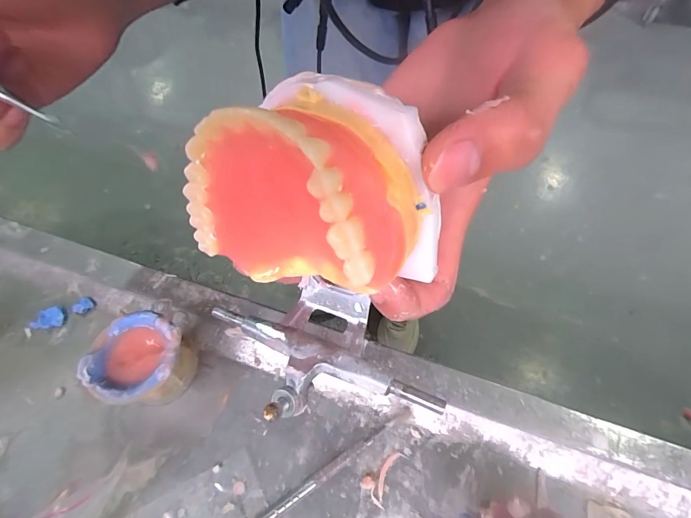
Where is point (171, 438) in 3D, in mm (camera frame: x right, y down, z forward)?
(-94, 97, 191)

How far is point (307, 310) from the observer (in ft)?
0.489

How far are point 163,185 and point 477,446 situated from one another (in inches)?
50.34

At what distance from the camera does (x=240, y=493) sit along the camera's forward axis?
0.177m

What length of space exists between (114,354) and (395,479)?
0.158m

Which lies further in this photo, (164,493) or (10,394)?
(10,394)

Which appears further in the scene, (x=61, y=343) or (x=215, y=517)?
(x=61, y=343)

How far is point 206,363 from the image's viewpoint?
0.210 m

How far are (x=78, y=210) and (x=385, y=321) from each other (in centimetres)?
97.9

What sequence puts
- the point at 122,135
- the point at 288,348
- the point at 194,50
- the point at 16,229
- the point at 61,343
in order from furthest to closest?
1. the point at 194,50
2. the point at 122,135
3. the point at 16,229
4. the point at 61,343
5. the point at 288,348

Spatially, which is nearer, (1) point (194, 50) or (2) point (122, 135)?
(2) point (122, 135)

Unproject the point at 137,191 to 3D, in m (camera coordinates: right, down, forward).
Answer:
(-0.680, -0.222, 1.158)

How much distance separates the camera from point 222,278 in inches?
42.78

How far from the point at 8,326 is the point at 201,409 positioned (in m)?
0.139

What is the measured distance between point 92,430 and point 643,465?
289 millimetres

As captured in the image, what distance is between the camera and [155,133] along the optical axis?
3.966 feet

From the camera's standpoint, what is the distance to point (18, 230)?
250 millimetres

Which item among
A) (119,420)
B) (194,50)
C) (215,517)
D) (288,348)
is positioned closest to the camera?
(288,348)

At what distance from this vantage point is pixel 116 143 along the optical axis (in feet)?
3.689

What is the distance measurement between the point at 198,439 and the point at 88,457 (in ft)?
0.191

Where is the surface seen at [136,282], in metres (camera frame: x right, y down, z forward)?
(-0.135, 0.015, 0.228)

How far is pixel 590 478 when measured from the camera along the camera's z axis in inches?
6.99

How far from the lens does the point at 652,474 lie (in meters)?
0.176
